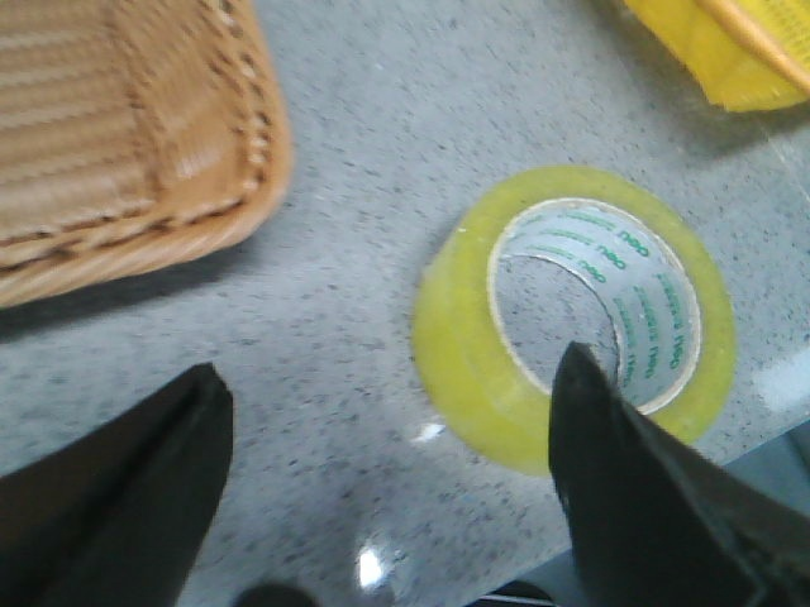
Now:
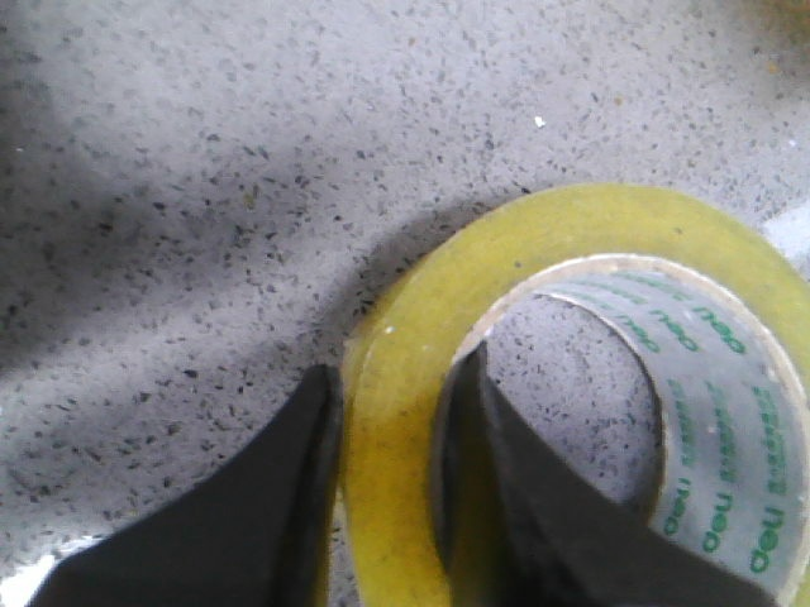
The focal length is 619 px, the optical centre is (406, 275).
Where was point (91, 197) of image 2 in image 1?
hidden
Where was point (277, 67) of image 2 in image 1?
[382, 129]
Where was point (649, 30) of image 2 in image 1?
[600, 123]
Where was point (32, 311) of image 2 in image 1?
[246, 246]
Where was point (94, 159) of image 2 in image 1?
hidden
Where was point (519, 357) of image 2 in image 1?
[527, 299]
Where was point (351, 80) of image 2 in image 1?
[423, 138]
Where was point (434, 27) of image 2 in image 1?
[471, 113]
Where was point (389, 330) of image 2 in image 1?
[461, 230]
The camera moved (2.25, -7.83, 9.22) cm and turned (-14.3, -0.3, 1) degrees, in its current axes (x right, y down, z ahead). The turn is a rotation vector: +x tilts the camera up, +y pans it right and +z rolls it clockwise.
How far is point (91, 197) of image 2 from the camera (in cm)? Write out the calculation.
Same point in image 1: hidden, so can't triangulate
Estimated depth: about 14.8 cm
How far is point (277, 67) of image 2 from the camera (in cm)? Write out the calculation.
Same point in image 1: (382, 129)
Lens distortion: small
Corrected for the turn = (382, 129) rotated by (14.3, 0.3, -1) degrees = (379, -48)
Disparity in y = -48 - 67 = -115 px
Pixels from centre = -48 - 275 = -323 px
Depth = (focal length * move down - pixels from centre * move ahead) / disparity = (619 * (-7.83) - (-323) * 9.22) / (-115) = (-4846.77 - (-2978.06)) / (-115) = -1868.71 / (-115) = 16.2 cm
